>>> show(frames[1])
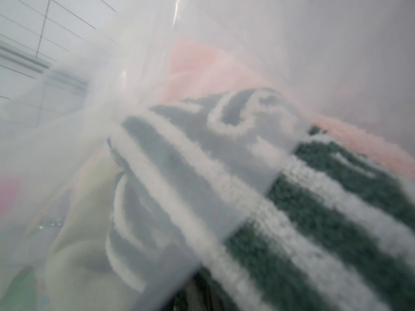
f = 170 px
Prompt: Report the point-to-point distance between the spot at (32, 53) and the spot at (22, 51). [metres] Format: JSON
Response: {"answer_m": 0.024}

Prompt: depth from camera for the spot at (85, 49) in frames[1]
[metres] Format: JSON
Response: {"answer_m": 0.445}

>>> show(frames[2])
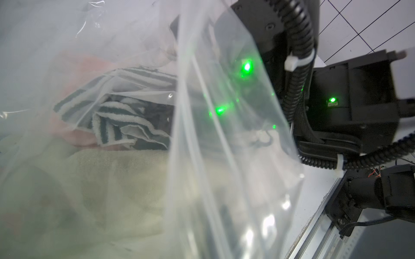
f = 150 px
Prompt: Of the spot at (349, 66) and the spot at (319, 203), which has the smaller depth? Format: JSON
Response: {"answer": "spot at (349, 66)"}

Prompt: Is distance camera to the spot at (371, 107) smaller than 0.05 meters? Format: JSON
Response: {"answer": false}

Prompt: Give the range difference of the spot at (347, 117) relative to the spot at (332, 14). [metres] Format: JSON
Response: {"answer_m": -0.343}

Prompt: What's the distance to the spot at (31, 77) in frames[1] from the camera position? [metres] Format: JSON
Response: {"answer_m": 0.488}

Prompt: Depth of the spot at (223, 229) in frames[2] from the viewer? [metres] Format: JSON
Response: {"answer_m": 0.073}

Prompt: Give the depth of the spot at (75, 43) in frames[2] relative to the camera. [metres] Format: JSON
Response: {"answer_m": 0.282}

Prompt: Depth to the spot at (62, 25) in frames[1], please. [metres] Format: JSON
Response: {"answer_m": 0.380}

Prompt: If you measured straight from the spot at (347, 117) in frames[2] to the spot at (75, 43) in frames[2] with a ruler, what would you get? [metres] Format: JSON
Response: {"answer_m": 0.432}

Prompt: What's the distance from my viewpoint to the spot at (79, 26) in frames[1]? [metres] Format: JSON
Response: {"answer_m": 0.388}

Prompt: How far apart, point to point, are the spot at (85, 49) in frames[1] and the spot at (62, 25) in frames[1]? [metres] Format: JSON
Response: {"answer_m": 0.069}

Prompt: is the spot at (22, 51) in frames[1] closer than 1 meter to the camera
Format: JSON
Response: {"answer": true}

